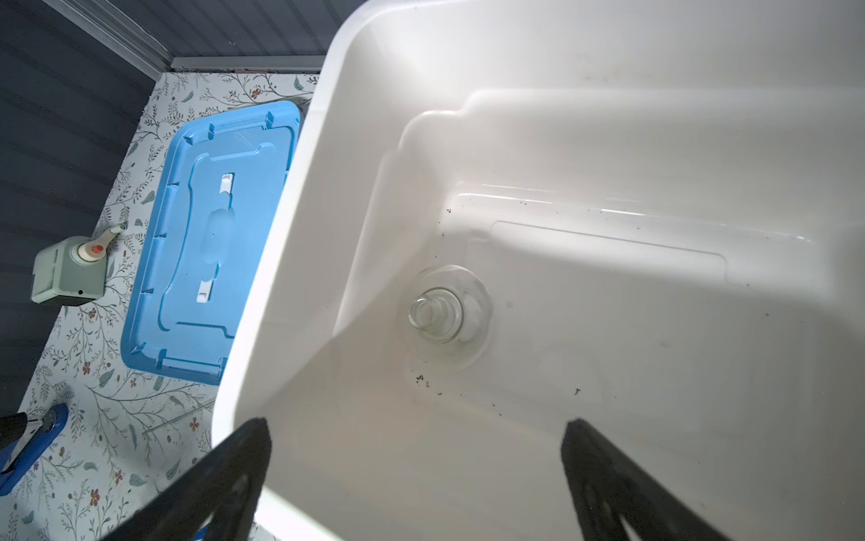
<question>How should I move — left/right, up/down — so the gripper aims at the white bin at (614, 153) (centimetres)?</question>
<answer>13.8 right, 5.7 up</answer>
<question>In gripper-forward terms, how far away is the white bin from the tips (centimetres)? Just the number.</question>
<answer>15.3</answer>
